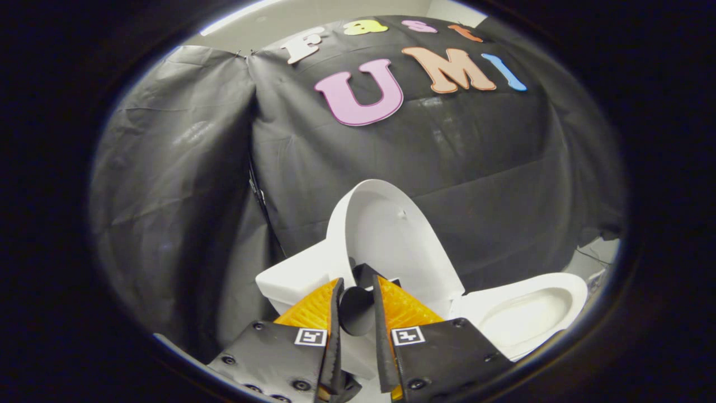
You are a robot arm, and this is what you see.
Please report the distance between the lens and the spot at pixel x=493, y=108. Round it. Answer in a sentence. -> In camera coordinates, the spot at pixel x=493, y=108 has a depth of 18 in.
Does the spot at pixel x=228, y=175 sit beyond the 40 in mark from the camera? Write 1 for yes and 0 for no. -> 0
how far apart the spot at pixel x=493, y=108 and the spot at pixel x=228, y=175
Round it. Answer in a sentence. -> The distance of the spot at pixel x=493, y=108 from the spot at pixel x=228, y=175 is about 39 in.
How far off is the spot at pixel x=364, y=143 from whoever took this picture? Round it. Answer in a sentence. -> In this image, the depth of the spot at pixel x=364, y=143 is roughly 23 in.
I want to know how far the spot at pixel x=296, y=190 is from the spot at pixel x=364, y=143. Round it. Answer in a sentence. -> The distance separating the spot at pixel x=296, y=190 and the spot at pixel x=364, y=143 is roughly 12 in.
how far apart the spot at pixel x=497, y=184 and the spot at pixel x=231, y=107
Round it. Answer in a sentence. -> The distance from the spot at pixel x=497, y=184 to the spot at pixel x=231, y=107 is 41 in.
